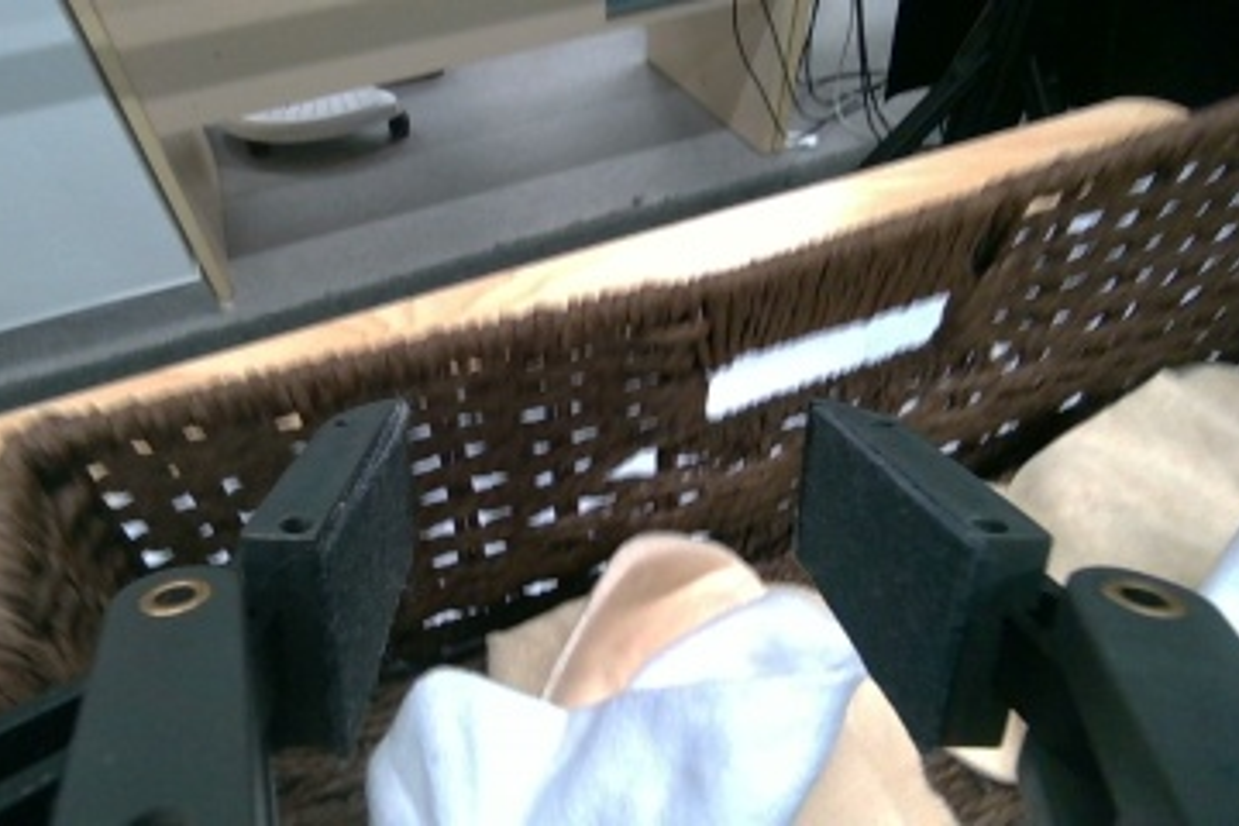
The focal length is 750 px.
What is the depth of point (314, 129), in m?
1.706
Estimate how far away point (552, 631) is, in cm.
21.4
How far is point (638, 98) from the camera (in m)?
1.864
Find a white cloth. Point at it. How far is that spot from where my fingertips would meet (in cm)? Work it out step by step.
Where the fingertips would meet: at (591, 462), depth ≈ 11.4 cm
White cloth: at (700, 748), depth ≈ 14.4 cm
Ahead = object depth - fingertip depth = 14.4 - 11.4 = 3.0 cm
Right of the fingertips ≈ 2.4 cm
Down from the fingertips ≈ 5.7 cm
Distance = √(ahead² + right² + down²) = √(3.0² + 2.4² + 5.7²) = 6.9 cm
